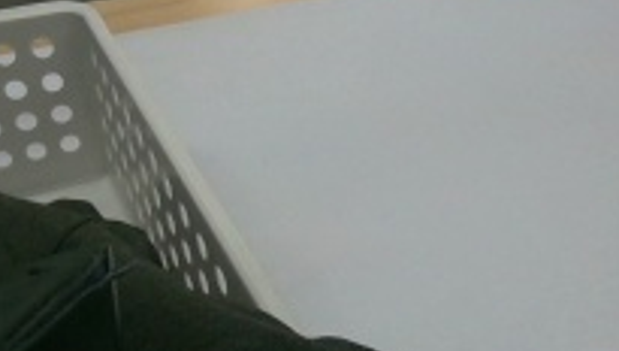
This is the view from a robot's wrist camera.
- Distance (the point at (x=551, y=195), the point at (x=381, y=216)) (centimetres): 8.9
- more remote of the point at (x=381, y=216) and the point at (x=19, y=252): point at (x=381, y=216)
- the point at (x=273, y=328) observed depth (centimetres): 13.6
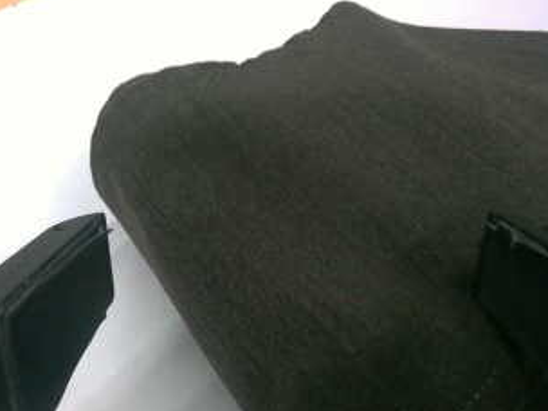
- Distance (the point at (x=493, y=264), the point at (x=53, y=152)) (centimetres): 18.2
- more remote of the point at (x=507, y=163) and the point at (x=464, y=260): point at (x=507, y=163)
- the point at (x=493, y=264) observed depth (centimetres): 8.1
